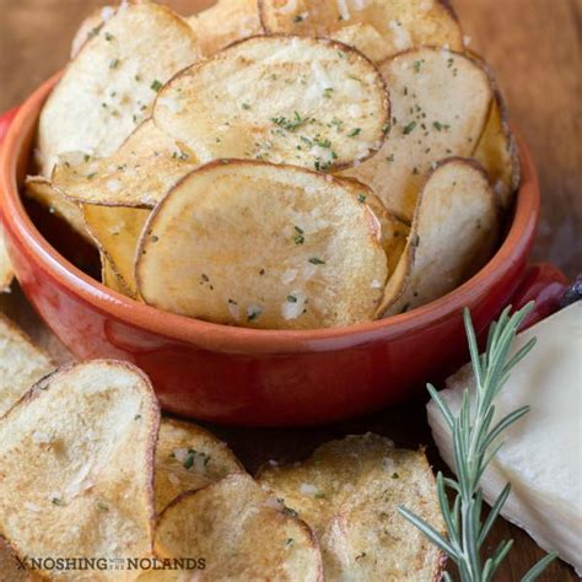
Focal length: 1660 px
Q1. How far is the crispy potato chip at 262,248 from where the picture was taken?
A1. Approx. 0.413 m

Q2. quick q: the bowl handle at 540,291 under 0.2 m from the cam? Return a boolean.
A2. False

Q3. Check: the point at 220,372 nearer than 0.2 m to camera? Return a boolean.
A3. False

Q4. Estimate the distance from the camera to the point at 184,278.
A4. Approx. 0.411 m

